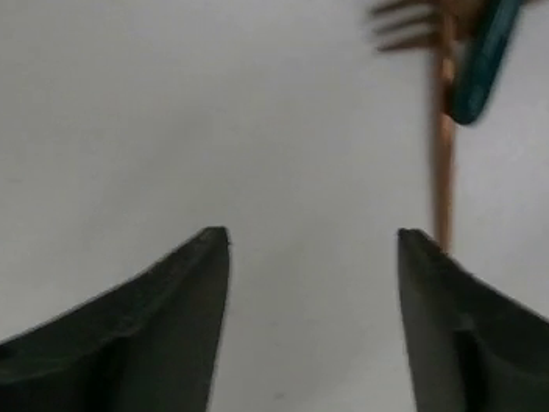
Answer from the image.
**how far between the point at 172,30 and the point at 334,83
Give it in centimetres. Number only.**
6.5

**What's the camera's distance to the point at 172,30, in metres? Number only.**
0.230

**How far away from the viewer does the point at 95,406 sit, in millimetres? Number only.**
73

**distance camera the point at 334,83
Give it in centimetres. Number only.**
23.8

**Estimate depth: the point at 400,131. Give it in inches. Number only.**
9.6

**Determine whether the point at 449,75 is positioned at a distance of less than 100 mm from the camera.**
no

